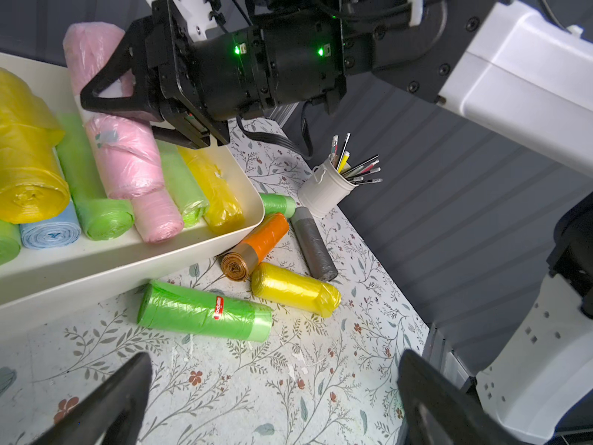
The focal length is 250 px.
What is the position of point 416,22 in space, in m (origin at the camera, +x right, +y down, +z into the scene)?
(0.063, -0.100, 0.140)

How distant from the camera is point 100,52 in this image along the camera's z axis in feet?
0.607

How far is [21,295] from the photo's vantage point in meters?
0.192

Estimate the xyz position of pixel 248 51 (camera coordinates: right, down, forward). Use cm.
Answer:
(-3.4, -11.1, 17.0)

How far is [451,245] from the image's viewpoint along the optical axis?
2.083 feet

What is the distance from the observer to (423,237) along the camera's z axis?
2.184 ft

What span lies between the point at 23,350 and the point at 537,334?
0.465 m

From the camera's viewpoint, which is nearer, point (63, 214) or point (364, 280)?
point (63, 214)

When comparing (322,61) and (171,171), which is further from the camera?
(171,171)

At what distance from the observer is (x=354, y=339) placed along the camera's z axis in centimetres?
45.2

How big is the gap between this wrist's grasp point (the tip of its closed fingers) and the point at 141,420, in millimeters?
49

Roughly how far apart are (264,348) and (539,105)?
32.9cm

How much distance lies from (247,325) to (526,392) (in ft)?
0.976

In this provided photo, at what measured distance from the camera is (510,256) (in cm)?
58.0

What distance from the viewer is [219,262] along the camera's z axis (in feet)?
1.159

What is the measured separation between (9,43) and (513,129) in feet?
2.003

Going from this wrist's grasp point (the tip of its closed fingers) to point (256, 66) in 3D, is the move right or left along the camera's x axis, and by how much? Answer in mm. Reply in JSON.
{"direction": "left", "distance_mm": 19}

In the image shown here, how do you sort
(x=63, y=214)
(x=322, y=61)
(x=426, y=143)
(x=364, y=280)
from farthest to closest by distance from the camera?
(x=426, y=143)
(x=364, y=280)
(x=63, y=214)
(x=322, y=61)

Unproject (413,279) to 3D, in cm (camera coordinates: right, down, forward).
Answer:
(30.4, 14.0, 69.3)

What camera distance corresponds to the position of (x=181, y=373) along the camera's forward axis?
24.6 cm

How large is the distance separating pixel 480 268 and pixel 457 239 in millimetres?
75

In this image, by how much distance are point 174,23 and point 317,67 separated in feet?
0.345

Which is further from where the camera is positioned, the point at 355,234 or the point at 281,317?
the point at 355,234

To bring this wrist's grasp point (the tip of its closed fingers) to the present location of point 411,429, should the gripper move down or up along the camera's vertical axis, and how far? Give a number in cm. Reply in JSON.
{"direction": "down", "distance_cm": 1.7}

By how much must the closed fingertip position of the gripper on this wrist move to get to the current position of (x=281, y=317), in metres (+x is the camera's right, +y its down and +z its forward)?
(-0.015, 0.081, 0.275)

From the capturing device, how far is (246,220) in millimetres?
372

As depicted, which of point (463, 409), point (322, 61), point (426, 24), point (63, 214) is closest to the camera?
point (463, 409)
